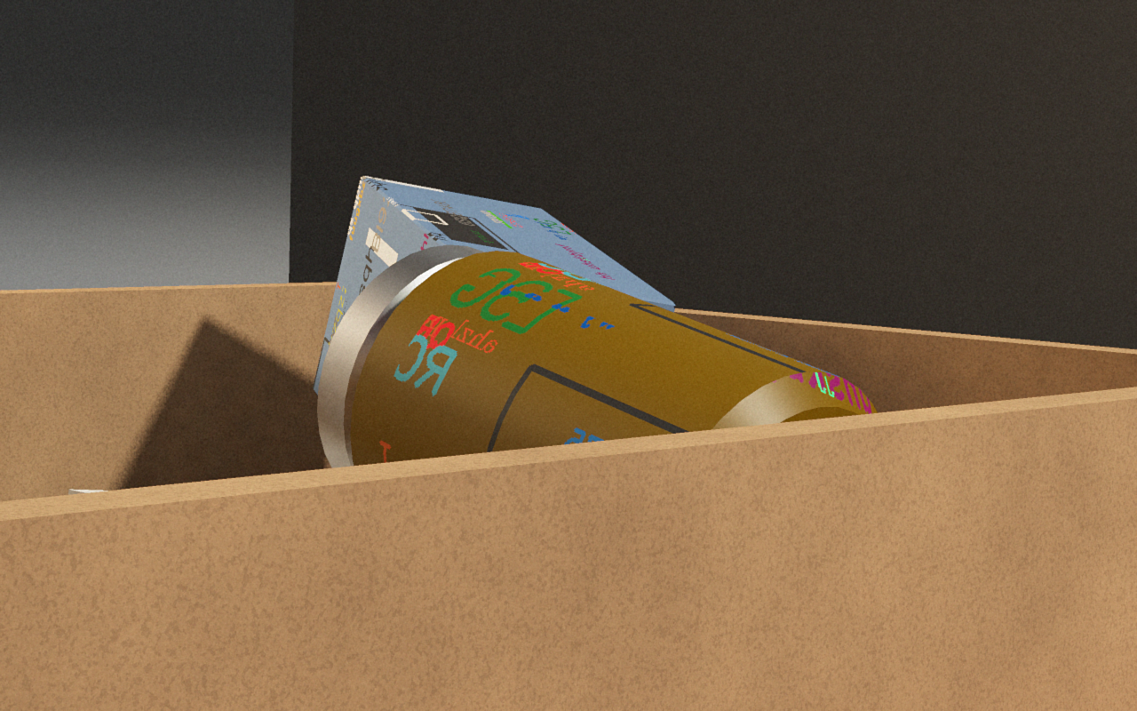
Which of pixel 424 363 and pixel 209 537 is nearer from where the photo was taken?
pixel 209 537

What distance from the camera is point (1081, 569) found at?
0.505 metres

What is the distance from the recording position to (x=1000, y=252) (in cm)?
445.2

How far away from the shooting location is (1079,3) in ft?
14.115

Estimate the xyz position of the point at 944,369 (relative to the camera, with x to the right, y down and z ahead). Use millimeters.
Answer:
(112, 4, 686)

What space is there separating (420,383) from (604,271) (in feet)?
0.536

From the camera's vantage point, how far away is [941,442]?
46.2 centimetres

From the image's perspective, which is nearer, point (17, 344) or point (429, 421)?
point (429, 421)

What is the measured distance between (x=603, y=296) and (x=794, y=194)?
4319 mm

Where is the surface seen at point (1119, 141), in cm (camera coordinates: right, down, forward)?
(101.5, -39.3, 425.1)

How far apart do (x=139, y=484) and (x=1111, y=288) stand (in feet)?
12.047

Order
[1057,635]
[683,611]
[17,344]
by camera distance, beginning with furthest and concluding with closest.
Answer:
[17,344] > [1057,635] > [683,611]

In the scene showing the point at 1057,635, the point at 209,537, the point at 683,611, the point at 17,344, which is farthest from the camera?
the point at 17,344

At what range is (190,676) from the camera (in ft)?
1.082

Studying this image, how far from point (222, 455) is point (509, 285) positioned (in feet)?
0.975

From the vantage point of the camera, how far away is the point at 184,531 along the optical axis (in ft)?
1.072

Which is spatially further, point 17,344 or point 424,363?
point 17,344

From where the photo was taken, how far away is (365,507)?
13.83 inches

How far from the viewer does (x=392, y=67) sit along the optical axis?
18.882 feet

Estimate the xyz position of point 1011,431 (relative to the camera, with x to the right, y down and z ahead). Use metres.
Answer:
(0.092, 0.016, 0.480)

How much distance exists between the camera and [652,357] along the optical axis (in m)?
0.507

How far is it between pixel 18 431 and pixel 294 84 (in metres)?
5.367

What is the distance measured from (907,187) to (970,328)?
31.7 centimetres
